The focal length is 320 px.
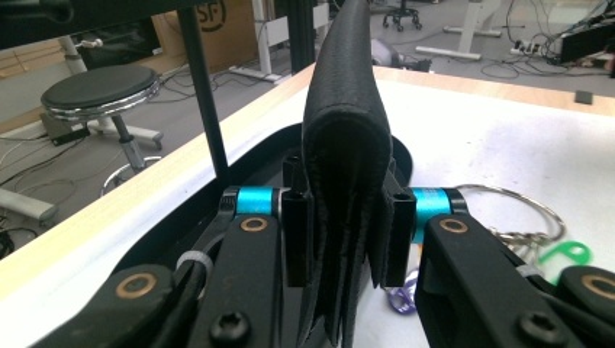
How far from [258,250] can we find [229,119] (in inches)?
16.06

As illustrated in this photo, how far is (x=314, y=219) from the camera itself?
0.082 meters

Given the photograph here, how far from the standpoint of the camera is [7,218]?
127.5 cm

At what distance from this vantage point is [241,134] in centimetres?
41.0

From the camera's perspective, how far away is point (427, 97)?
459mm

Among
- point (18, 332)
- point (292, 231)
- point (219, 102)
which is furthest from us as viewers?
point (219, 102)

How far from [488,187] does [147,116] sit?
2017 mm

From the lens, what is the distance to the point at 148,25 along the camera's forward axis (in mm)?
2301

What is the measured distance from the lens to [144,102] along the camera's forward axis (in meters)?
0.921

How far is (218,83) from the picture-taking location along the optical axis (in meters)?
2.258

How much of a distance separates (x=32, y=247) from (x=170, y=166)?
15.0 centimetres

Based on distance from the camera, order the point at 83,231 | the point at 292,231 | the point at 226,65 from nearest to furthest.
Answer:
the point at 292,231
the point at 83,231
the point at 226,65

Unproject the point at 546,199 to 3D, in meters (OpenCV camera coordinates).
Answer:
(0.214, 0.023, 0.281)

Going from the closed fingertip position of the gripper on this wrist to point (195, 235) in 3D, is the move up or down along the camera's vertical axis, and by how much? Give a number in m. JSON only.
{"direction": "down", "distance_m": 0.045}

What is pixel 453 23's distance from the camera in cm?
311.6

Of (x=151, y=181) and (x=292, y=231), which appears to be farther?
(x=151, y=181)

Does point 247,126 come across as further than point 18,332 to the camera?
Yes

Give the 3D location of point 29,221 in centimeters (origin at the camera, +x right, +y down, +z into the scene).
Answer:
(-112.2, 19.0, 126.1)

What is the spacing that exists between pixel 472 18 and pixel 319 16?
1.094 metres

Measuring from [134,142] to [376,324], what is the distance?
3.668ft

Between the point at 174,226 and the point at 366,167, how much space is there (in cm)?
22.4

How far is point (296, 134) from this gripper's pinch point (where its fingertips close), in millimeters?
250

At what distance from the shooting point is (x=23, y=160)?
5.309 ft

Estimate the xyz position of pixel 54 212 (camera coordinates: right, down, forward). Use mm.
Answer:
(-1022, 155, 1260)

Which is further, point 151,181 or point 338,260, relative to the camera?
point 151,181

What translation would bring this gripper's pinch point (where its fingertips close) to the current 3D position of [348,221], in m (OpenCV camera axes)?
(0.001, 0.004, -0.034)

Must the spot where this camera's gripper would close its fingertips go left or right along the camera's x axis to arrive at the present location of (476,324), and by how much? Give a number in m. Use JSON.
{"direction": "right", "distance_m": 0.017}
